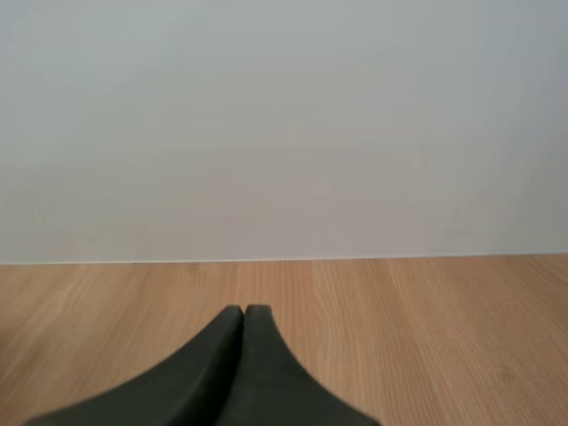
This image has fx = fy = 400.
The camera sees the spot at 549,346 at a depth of 31.8 cm.
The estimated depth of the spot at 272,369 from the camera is 7.6 cm.
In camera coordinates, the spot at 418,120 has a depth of 37.4 cm.
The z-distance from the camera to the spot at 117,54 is 35.4 cm.
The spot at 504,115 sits 37.1 cm from the camera.
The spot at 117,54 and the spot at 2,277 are 27.9 cm apart.
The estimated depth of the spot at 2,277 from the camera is 43.7 cm.
